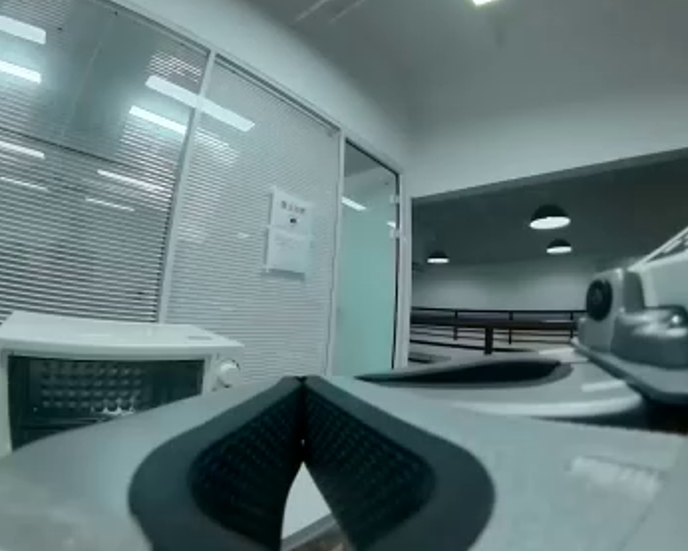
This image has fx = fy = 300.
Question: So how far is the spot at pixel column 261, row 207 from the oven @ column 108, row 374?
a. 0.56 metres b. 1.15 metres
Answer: b

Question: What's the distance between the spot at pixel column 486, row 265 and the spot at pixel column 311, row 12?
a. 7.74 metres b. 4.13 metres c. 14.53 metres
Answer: b

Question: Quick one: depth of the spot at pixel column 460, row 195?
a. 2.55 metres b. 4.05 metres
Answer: a

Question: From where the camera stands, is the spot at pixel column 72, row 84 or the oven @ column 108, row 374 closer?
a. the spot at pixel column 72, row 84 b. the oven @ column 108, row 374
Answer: b

